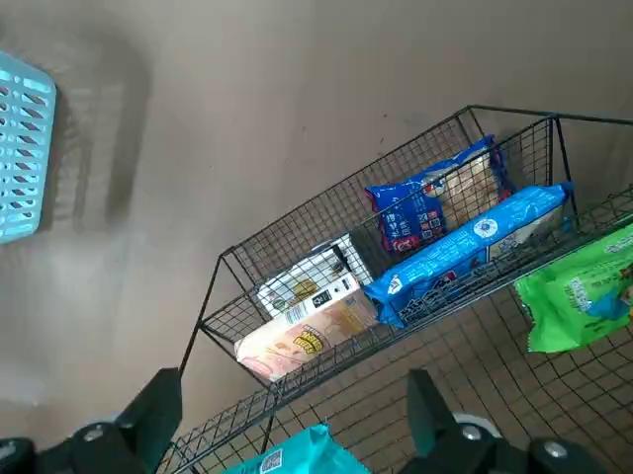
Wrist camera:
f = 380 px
Alignment to the long light blue snack bag at [526, 214], two components please: lateral and vertical. (in inches)

8.5 to the right, then 2.0 up

Tell me the distance from the viewpoint to the long light blue snack bag at [526, 214]. (in inches) Just the number.

15.0

How much approach distance remains between the fingertips and the teal chip bag at [309, 453] (inches)? Just the number.

2.9

Is the green snack bag at [579, 296] on the gripper's right or left side?

right

what's the in-plane offset to the teal chip bag at [309, 453] from the tool tip's line
(in inches)

0.1 to the right, then 3.5 down

Forward distance along the gripper's axis, fingertips to the green snack bag at [579, 296] (inches)? Just the number.

1.9

What vertical offset, in the gripper frame, lies between the green snack bag at [579, 296] and the gripper's approach axis (inches)?

0.7 up

